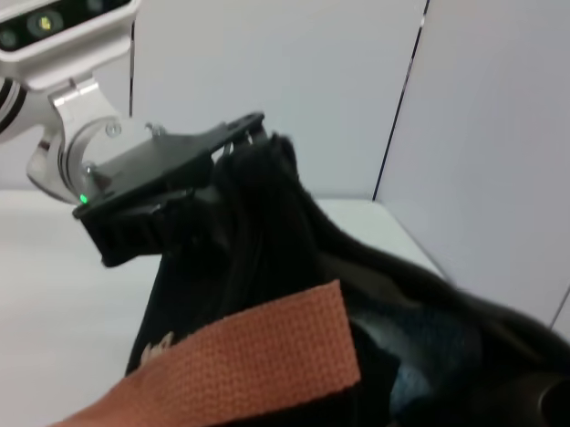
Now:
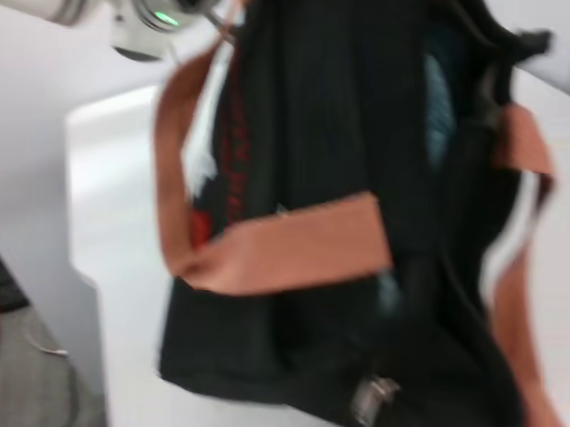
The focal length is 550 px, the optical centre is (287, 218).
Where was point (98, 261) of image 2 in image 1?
out of view
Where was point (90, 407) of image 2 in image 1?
out of view
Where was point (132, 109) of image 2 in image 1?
[52, 212]
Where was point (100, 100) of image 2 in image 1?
[20, 187]
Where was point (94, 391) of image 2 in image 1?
out of view
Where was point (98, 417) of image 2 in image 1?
out of view
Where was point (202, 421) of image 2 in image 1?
out of view
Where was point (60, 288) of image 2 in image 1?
out of view
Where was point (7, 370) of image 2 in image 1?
out of view
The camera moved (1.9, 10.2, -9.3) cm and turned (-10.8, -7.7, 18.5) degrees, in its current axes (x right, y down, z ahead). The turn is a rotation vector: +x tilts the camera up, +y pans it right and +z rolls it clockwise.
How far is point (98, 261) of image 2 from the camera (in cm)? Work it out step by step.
Match in image 1: out of view, so can't triangulate
Depth ≈ 57.1 cm
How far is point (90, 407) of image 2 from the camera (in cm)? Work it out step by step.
Match in image 1: out of view, so can't triangulate
Depth ≈ 127.2 cm
